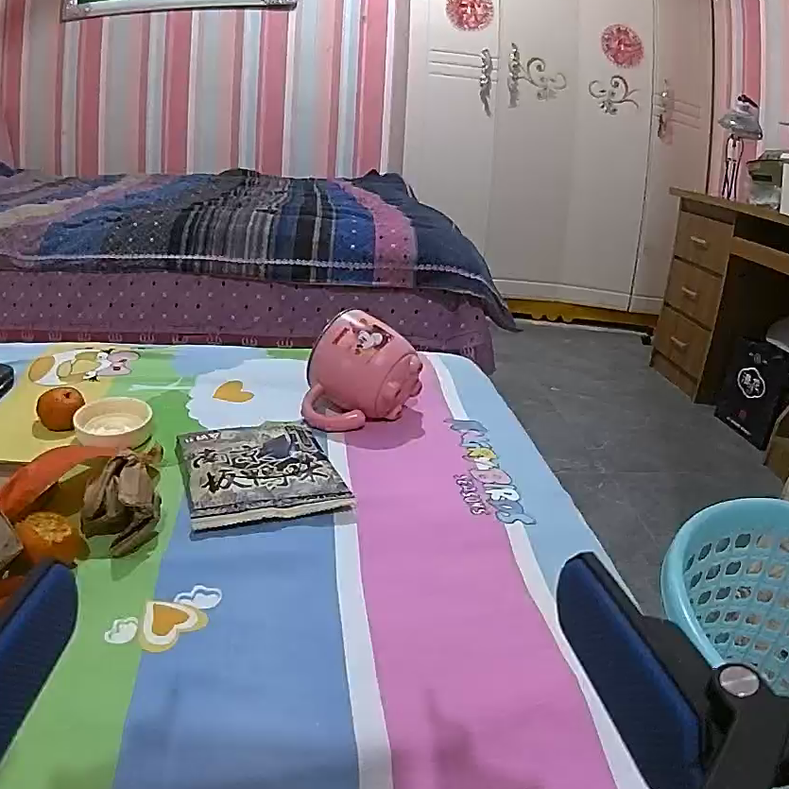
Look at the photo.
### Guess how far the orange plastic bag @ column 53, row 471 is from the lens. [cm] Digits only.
30.4

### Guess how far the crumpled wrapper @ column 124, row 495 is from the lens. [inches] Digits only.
11.7

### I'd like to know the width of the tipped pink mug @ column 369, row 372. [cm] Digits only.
8.6

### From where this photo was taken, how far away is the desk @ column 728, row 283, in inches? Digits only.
63.7

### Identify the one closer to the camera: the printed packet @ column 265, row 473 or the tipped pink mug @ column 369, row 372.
printed packet

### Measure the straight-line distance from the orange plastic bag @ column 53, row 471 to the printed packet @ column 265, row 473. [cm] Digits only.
13.2

